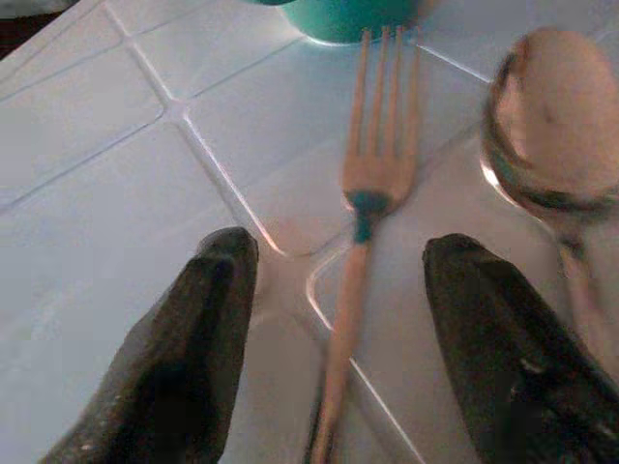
Is the surface at column 416, row 254 farther from the camera than the surface at column 155, row 130, or is it the other way around?
the surface at column 155, row 130
Depth to the fork located at column 357, row 242, please. Round it.
4 inches
Is the surface at column 584, row 98 farther from the camera than the surface at column 263, row 112, or is it the other way around?
the surface at column 263, row 112
What depth would a depth sensor at the camera report for the surface at column 381, row 205? Round it.
5 inches
Camera distance of the surface at column 427, row 189? Round it.
5 inches
Kindly provide the distance between the surface at column 155, row 130 and the fork located at column 357, row 242. Round it.
4 inches
Guess how far the surface at column 59, row 182 is from the lens. Round it.
6 inches
